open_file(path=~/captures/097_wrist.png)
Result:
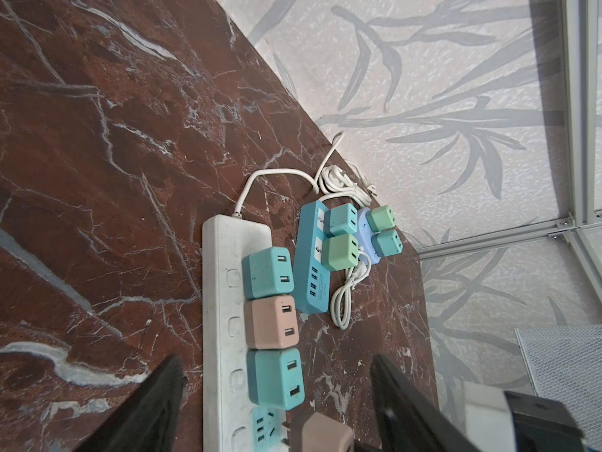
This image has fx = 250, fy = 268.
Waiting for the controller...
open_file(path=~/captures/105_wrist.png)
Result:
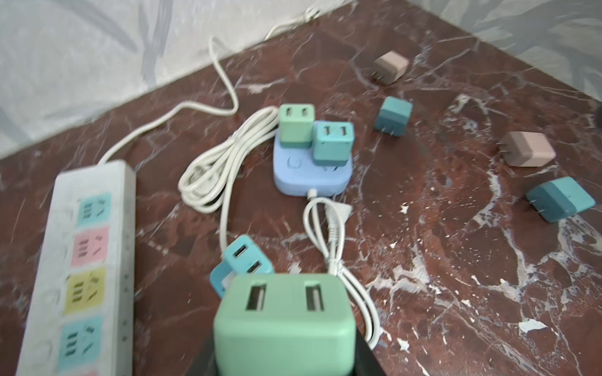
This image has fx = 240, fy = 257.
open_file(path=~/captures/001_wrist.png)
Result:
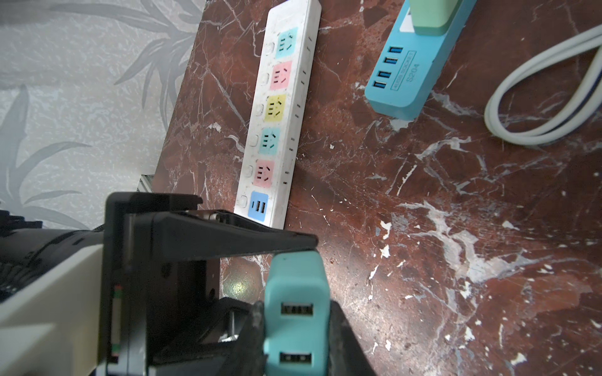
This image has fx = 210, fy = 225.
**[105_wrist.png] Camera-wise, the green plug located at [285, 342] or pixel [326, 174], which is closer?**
The green plug located at [285, 342]

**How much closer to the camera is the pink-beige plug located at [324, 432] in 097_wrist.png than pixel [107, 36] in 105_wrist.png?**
16 centimeters

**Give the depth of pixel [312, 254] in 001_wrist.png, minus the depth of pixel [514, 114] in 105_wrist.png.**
-30 centimeters

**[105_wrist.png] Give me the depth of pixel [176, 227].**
29 centimeters

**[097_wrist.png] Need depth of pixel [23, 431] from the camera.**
13 centimeters

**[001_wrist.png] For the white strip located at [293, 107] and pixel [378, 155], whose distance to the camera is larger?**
The white strip located at [293, 107]

